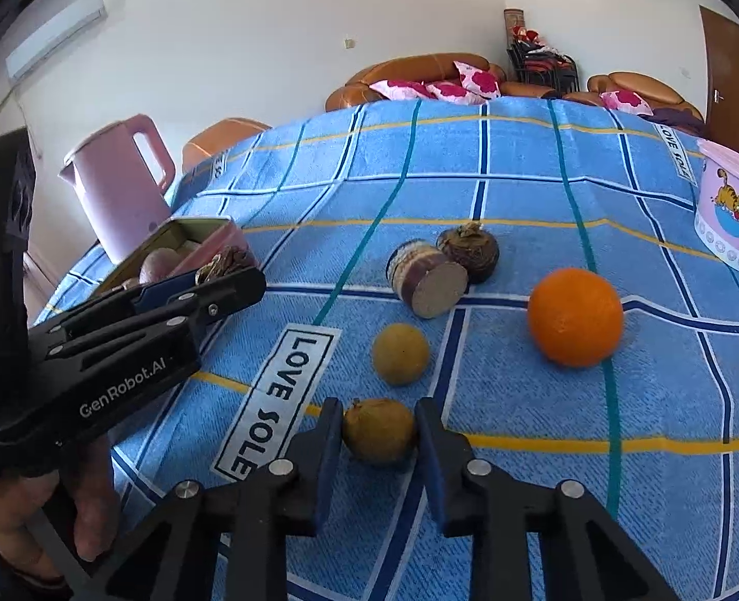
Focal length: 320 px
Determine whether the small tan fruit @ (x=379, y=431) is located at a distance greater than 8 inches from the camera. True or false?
False.
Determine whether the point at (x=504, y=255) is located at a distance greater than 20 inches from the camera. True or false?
False.
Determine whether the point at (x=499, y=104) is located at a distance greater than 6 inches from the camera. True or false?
True.
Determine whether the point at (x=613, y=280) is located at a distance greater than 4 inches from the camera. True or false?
True.
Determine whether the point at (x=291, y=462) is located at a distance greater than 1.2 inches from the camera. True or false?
True.
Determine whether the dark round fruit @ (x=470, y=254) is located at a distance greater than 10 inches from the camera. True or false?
False.
